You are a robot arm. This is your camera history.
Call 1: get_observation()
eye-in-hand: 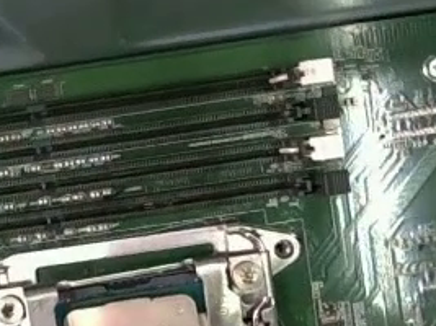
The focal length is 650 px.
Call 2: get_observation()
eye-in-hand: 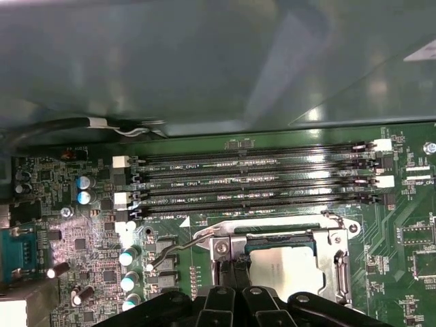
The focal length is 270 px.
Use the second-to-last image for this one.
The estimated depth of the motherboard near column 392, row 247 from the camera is 20.2 centimeters.
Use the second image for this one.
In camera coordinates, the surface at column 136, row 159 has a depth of 15.9 centimeters.
